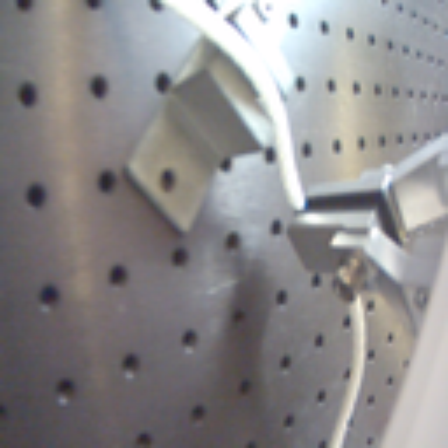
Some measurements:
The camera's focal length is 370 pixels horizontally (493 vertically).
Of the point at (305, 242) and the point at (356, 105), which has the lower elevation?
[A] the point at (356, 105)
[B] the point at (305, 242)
A
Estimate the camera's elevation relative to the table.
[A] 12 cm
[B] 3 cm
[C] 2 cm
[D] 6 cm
A
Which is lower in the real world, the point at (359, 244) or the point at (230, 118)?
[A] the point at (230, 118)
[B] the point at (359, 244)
A
